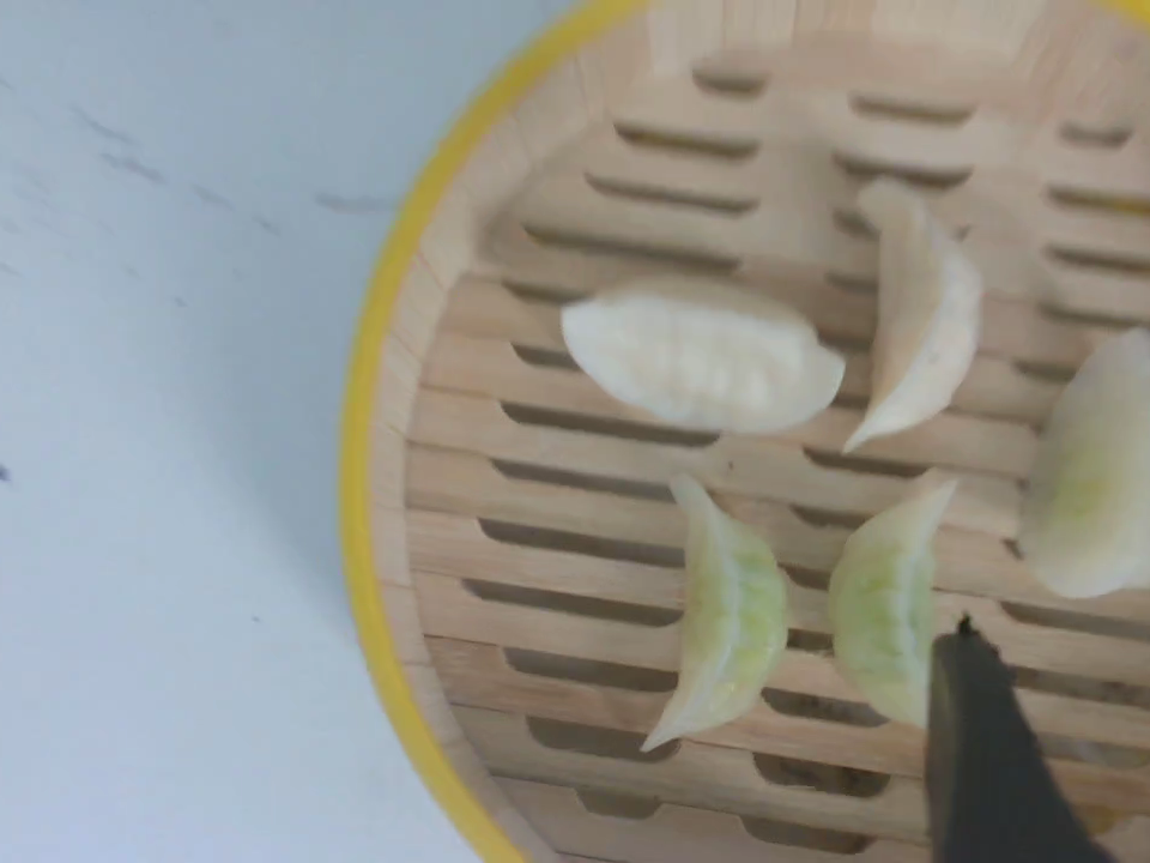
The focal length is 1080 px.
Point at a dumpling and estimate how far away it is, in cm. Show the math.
Location: (702, 351)
Opposite edges: (564, 309), (833, 398)
Size in the image = √((833 - 564)² + (398 - 309)²) = 283 px
Real size ≈ 6.2 cm
Depth = focal length × real size / size in the image = 1080 × 6.2 / 283 = 23.7 cm
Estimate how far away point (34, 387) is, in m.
0.28
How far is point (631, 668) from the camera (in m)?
0.25
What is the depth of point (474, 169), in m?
0.23
